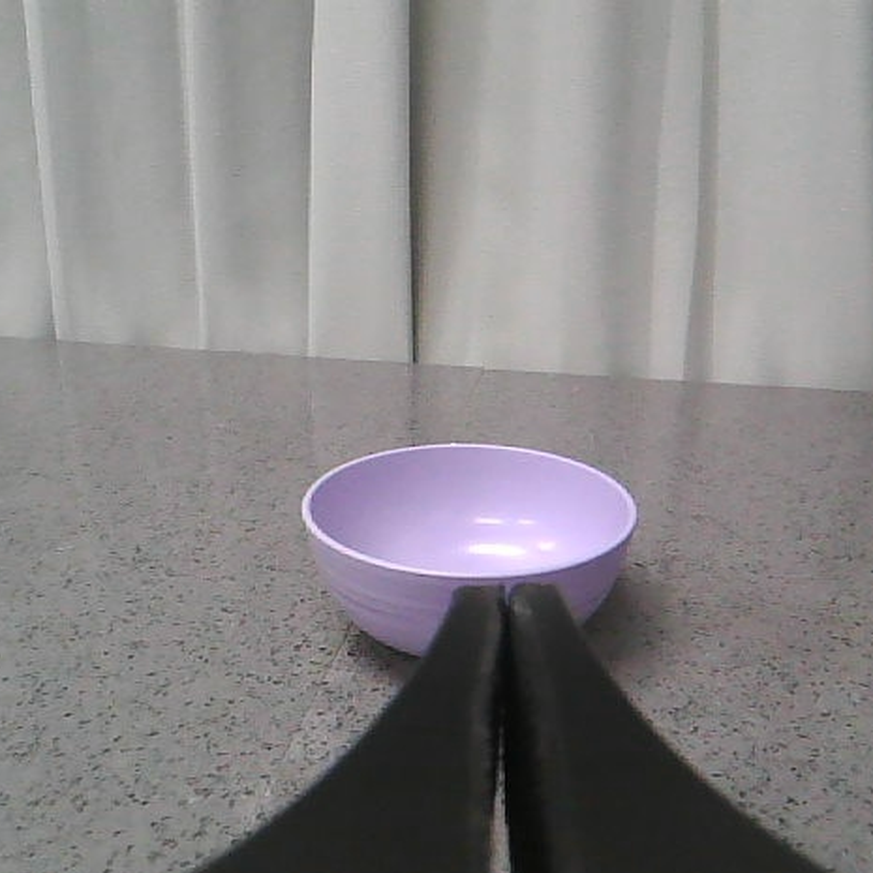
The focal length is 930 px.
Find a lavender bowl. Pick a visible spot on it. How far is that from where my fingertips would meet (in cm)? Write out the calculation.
Where the fingertips would meet: pixel (508, 652), depth ≈ 12.0 cm
Lavender bowl: pixel (412, 524), depth ≈ 42.0 cm
Ahead = object depth - fingertip depth = 42.0 - 12.0 = 30.0 cm
Right of the fingertips ≈ -4.3 cm
Down from the fingertips ≈ 1.7 cm
Distance = √(ahead² + right² + down²) = √(30.0² + (-4.3)² + 1.7²) = 30.4 cm
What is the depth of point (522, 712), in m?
0.090
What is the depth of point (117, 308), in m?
0.830
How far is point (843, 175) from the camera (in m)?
0.736
